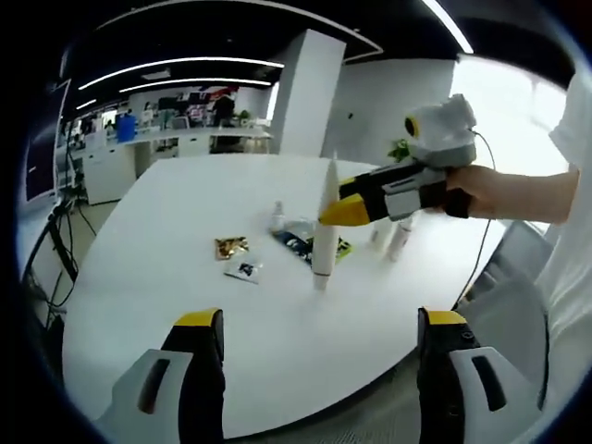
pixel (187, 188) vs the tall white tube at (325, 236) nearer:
The tall white tube at (325, 236)
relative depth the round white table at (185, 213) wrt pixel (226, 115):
-280.0 cm
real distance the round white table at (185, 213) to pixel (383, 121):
290.2 cm
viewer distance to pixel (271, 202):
54.4 cm
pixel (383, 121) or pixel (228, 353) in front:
Pixel (228, 353)
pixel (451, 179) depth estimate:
15.6 cm
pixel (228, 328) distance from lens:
20.7 cm
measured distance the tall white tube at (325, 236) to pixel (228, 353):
18.2 cm
